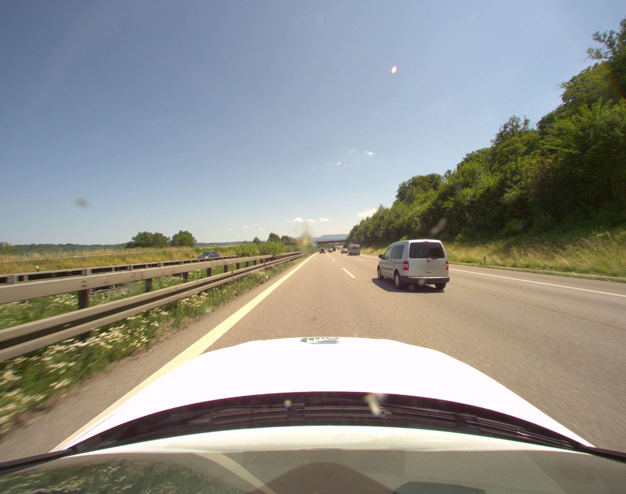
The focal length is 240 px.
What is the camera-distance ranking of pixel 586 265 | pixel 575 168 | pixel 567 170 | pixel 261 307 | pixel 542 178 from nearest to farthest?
pixel 261 307
pixel 586 265
pixel 575 168
pixel 567 170
pixel 542 178

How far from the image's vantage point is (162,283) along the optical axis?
660 centimetres

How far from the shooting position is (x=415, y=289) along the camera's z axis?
23.8ft

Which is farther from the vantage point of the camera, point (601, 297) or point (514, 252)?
point (514, 252)

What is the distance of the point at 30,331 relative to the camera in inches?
104

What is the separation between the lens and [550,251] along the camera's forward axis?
1738cm

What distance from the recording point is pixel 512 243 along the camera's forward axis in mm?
21915

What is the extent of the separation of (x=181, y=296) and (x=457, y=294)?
785 centimetres

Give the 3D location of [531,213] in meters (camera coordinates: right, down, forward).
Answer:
(22.43, -3.40, 24.09)

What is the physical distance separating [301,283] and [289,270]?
6.38 meters

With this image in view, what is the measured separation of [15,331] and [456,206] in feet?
138

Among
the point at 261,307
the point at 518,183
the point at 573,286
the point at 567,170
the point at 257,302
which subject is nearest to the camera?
the point at 261,307

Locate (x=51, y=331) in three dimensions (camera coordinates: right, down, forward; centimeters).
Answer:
(-307, 98, 286)

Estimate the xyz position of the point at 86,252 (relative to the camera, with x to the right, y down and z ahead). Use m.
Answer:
(-27.62, 0.69, 29.54)

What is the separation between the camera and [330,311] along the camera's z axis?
5682 mm

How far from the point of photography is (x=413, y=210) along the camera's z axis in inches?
2123

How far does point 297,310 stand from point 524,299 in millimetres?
6543

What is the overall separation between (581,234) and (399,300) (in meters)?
18.9

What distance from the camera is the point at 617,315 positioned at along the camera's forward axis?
5.10 meters

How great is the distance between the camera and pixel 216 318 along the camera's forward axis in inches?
205

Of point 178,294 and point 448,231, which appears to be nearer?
point 178,294

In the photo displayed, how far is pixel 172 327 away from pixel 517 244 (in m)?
27.5
